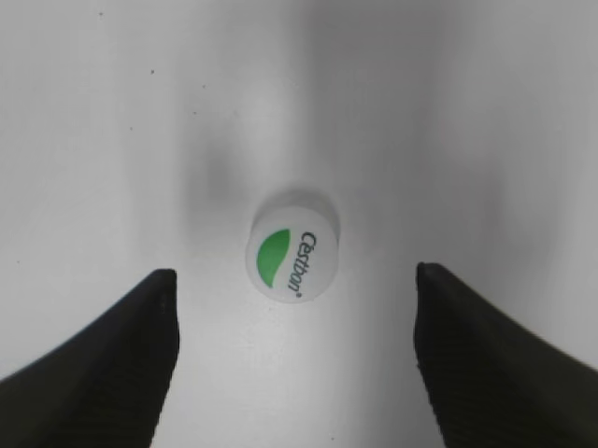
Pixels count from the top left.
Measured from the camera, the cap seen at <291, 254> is 14.9 cm away.
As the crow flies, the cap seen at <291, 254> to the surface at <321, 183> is 2.6 cm.
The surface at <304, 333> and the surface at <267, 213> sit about 4.8 cm from each other.
